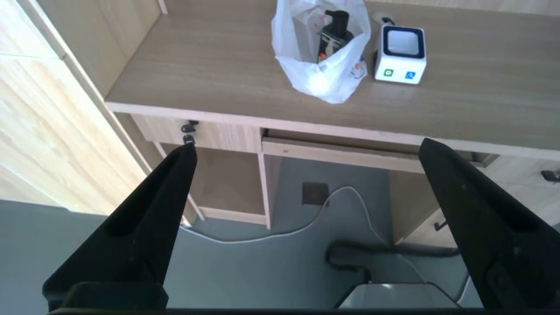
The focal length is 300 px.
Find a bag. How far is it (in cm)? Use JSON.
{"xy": [327, 80], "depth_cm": 46.7}
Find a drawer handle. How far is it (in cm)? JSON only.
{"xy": [438, 227], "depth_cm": 84.0}
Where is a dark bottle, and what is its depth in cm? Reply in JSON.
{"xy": [337, 36], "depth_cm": 52.6}
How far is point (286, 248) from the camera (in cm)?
107.5
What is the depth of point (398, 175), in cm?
112.5
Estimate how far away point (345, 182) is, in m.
1.228
